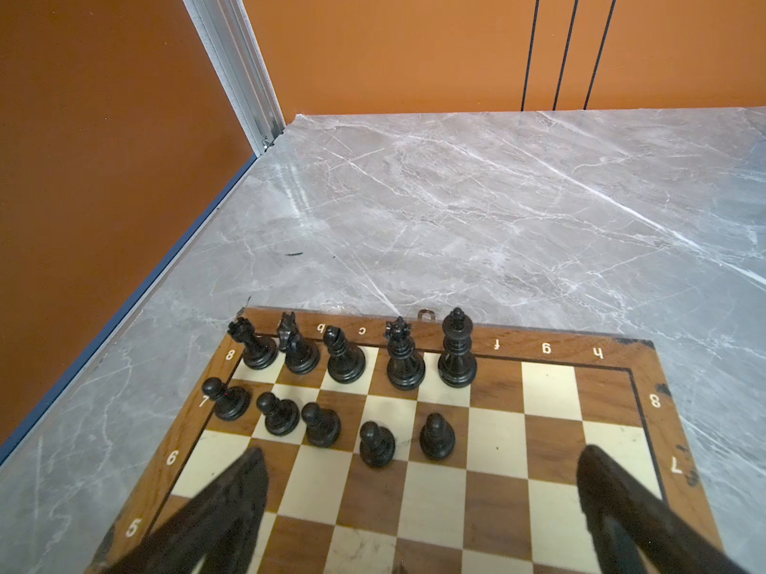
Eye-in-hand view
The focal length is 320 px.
<question>Please give the horizontal and the vertical move that line up the jaws with the board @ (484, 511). (in millimetres) Return JSON. Count right and up as positive.</question>
<answer>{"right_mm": 26, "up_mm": -53}</answer>
